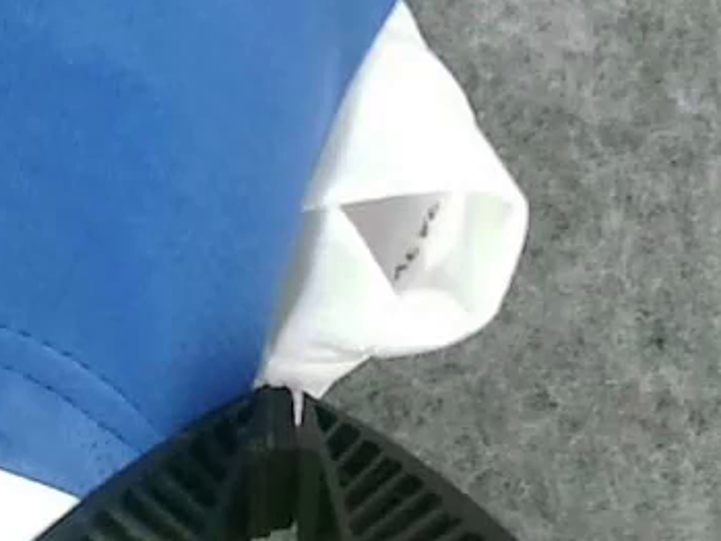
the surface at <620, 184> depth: 140 mm
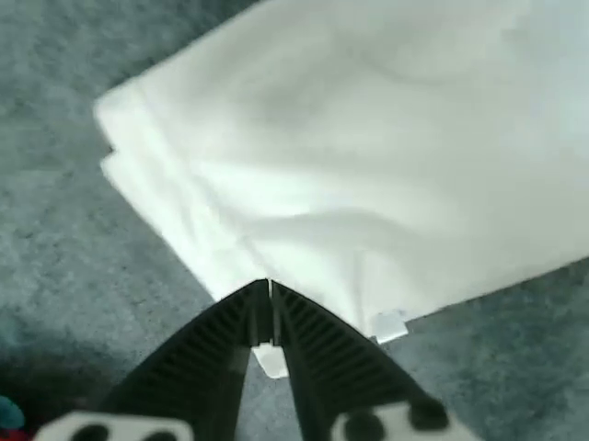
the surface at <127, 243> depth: 183 mm
